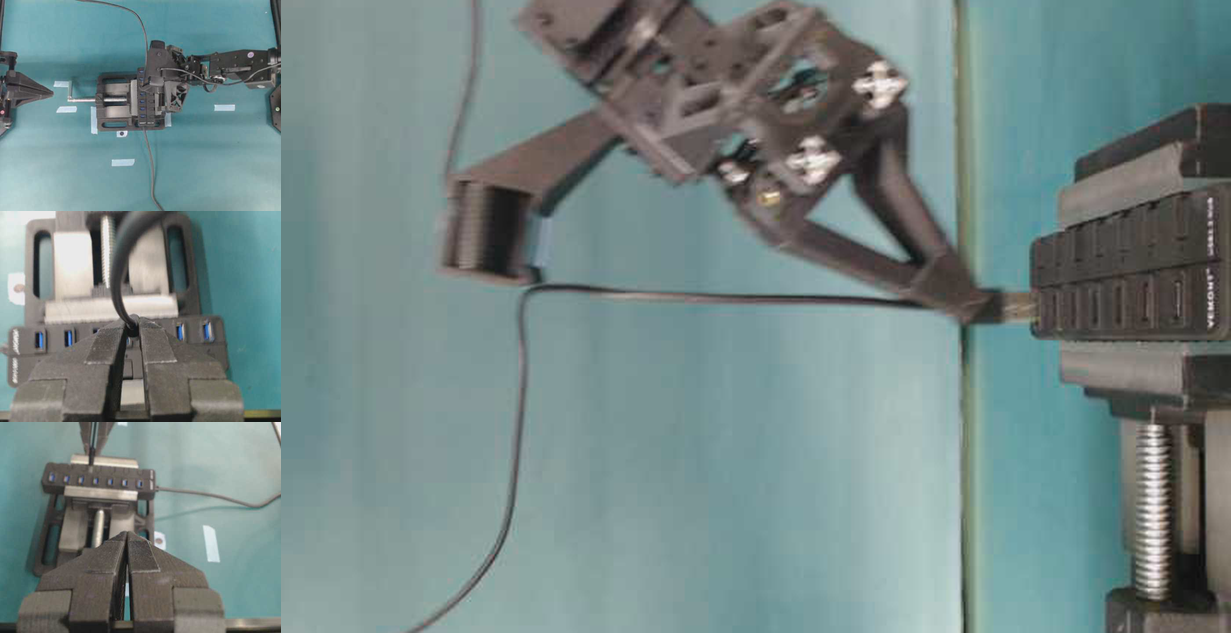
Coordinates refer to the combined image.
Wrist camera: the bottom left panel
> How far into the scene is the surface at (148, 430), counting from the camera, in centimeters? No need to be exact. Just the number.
54
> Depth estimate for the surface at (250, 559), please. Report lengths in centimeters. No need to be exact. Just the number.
40
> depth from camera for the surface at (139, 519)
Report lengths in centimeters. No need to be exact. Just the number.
41
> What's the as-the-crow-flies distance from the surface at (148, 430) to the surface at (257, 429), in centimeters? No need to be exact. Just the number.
23
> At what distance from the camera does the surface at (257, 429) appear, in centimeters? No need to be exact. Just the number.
57
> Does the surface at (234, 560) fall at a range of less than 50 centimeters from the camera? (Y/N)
Y
